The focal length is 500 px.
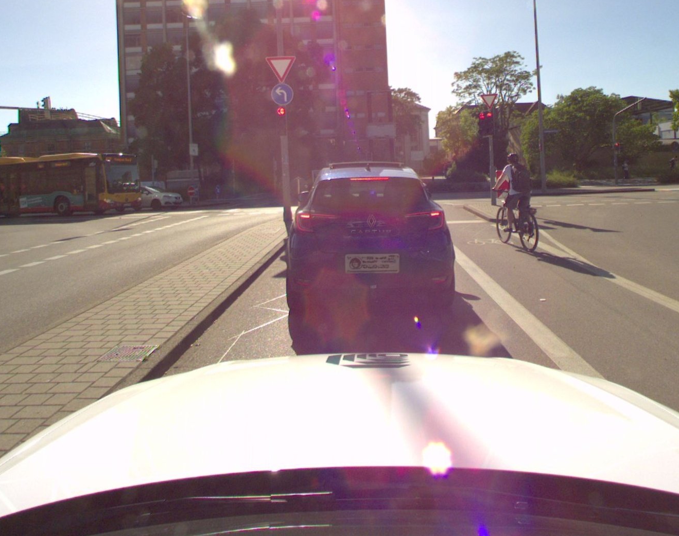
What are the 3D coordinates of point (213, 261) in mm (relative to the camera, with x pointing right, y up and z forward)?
(-1921, 125, 7885)

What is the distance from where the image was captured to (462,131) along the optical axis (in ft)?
238

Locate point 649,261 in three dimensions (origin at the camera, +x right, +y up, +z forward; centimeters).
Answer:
(475, 10, 760)

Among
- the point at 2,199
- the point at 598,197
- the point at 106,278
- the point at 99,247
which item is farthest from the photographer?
the point at 2,199

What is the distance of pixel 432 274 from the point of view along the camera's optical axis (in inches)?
200

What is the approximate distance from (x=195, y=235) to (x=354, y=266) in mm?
8475

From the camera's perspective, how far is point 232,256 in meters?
8.29

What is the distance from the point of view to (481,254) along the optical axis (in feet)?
28.0

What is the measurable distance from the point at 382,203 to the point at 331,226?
1.83 ft

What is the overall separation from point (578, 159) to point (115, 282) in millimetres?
46043

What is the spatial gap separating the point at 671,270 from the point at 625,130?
38.4 m

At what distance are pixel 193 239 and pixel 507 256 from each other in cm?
702

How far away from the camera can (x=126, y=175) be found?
26.0 m

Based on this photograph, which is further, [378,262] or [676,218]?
[676,218]

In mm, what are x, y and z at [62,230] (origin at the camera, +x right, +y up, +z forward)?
(-9150, 1276, 17009)

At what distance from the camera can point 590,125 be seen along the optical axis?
38553mm

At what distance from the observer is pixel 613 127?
38.1 meters

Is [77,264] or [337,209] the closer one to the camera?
[337,209]

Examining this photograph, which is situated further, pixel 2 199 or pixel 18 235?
pixel 2 199

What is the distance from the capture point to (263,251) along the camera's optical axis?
8.76m

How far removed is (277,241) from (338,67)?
236ft

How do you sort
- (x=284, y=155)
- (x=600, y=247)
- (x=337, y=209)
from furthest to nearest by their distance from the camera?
(x=284, y=155), (x=600, y=247), (x=337, y=209)

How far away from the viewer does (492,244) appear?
31.4 ft
